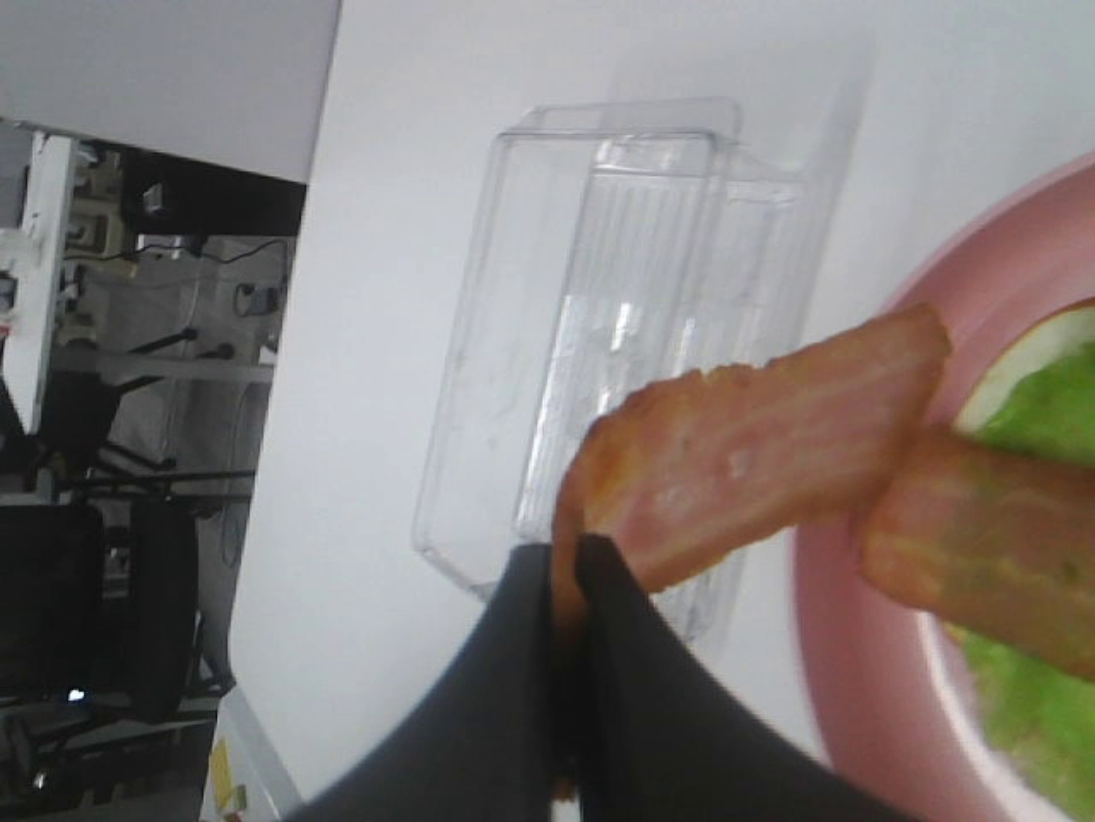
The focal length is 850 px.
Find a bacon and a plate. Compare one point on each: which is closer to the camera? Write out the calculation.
Bacon: pixel (979, 538), depth ≈ 20.7 cm
Plate: pixel (887, 689), depth ≈ 23.9 cm
Depths: 20.7 < 23.9
Closer: bacon
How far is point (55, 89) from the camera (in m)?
0.56
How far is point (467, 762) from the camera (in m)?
0.07
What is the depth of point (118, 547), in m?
2.24
